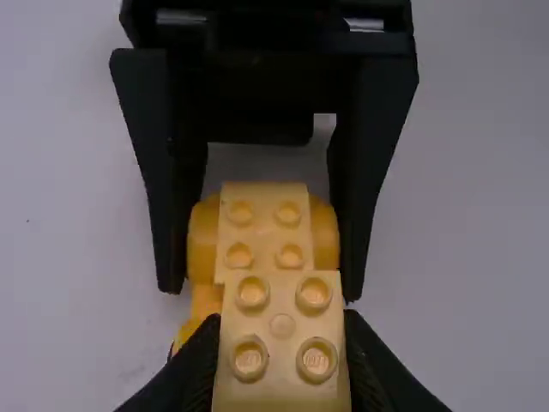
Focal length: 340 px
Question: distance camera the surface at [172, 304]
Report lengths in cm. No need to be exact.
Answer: 14cm

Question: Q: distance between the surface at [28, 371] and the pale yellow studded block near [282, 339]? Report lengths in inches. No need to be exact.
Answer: 4in

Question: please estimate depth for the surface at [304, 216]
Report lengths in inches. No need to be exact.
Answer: 5in

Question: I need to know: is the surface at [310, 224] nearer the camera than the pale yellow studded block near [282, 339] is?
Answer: No

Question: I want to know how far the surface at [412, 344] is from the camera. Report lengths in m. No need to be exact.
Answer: 0.13m

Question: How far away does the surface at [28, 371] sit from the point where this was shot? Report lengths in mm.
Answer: 121mm

